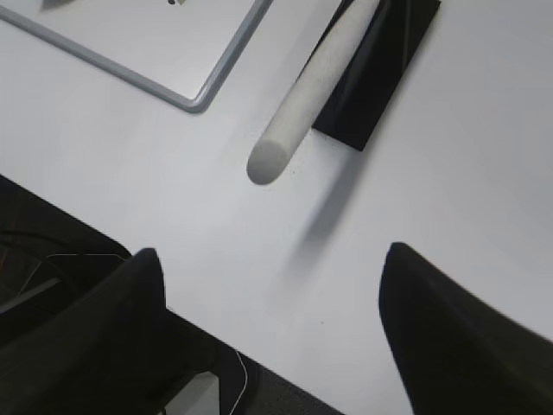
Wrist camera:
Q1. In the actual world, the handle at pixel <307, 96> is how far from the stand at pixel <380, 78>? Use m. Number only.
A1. 0.166

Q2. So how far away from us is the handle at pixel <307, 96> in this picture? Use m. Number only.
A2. 0.201

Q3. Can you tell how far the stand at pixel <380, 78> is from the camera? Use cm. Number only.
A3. 34.4

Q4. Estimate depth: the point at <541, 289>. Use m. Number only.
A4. 0.315

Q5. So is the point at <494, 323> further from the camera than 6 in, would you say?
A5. Nope

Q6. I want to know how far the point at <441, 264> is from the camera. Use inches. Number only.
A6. 12.6

